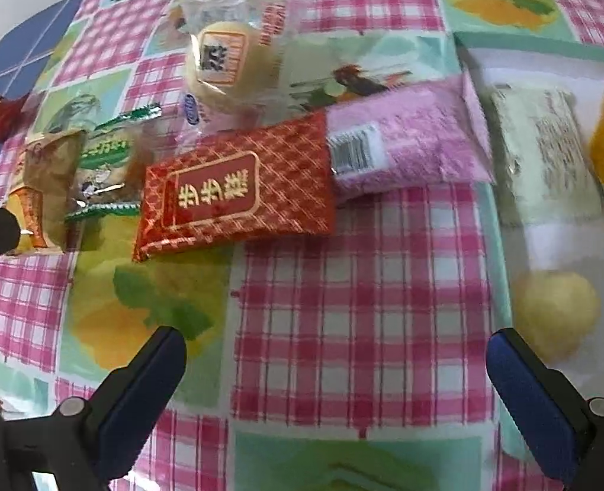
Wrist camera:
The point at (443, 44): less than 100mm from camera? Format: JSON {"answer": false}
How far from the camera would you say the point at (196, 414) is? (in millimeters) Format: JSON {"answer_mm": 160}
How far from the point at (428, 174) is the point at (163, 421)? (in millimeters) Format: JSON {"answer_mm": 175}
